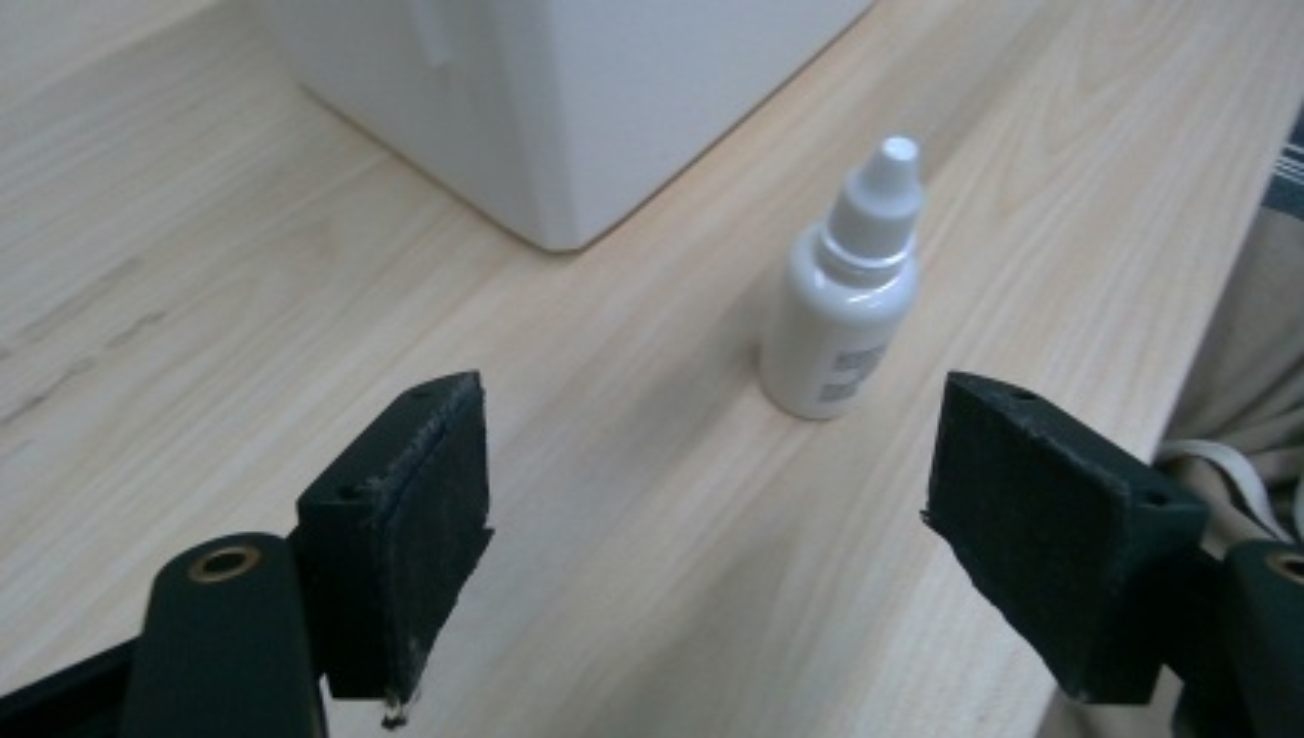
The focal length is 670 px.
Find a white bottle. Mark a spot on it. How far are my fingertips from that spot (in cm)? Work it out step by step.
Where the fingertips would meet: at (712, 407), depth ≈ 11.2 cm
White bottle: at (850, 275), depth ≈ 14.2 cm
Forward = object depth − fingertip depth = 14.2 − 11.2 = 3.0 cm
Right of the fingertips ≈ 3.2 cm
Down from the fingertips ≈ -2.6 cm
Total distance = √(forward² + right² + down²) = √(3.0² + 3.2² + (-2.6)²) = 5.1 cm
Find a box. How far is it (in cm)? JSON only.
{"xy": [548, 99], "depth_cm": 16.1}
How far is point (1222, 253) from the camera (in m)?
0.221
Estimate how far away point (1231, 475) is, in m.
0.278
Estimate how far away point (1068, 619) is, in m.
0.073
